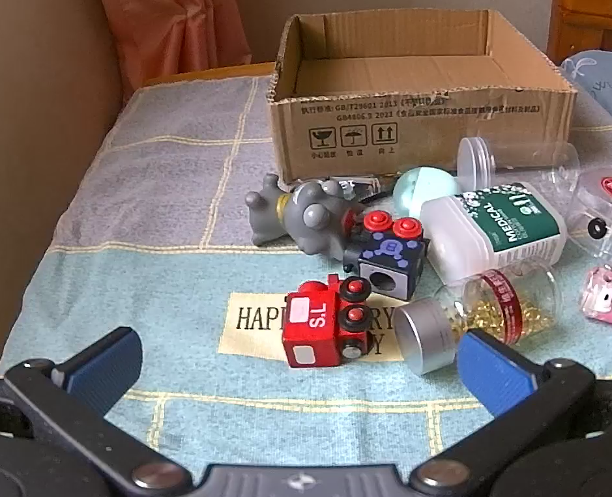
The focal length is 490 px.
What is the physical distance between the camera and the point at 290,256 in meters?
0.343

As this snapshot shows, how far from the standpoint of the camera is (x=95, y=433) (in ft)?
0.230

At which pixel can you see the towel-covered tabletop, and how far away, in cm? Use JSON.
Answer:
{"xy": [150, 275], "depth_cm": 34.2}

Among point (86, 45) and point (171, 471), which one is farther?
point (86, 45)

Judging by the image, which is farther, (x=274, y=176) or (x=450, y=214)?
(x=274, y=176)

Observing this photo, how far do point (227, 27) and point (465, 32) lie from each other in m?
0.511

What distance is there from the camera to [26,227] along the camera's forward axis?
63.0 centimetres

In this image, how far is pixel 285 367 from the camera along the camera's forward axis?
0.908 feet

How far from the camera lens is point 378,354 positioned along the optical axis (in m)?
0.277

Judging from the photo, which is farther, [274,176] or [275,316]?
[274,176]

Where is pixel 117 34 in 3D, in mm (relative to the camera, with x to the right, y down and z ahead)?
(-347, -389, 782)

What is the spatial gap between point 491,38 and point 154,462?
0.601 m

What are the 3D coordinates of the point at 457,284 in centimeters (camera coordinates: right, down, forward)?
(8.3, 2.0, 26.0)

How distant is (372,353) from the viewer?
279 mm

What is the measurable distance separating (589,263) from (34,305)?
0.407 m

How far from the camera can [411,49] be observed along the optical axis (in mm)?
551

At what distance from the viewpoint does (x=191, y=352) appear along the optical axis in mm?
288

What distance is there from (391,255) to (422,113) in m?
0.125
